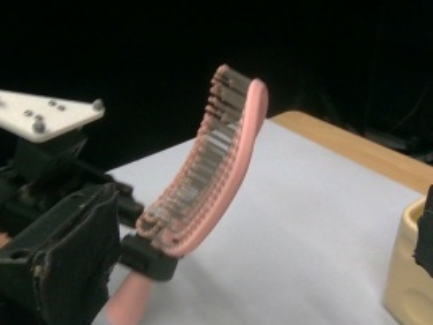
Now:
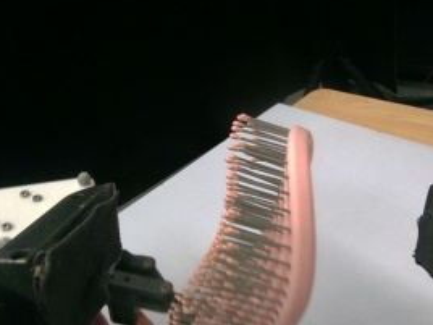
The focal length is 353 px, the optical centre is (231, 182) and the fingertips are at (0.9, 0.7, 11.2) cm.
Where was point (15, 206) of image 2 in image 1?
[45, 108]
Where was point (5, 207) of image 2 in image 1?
[38, 106]
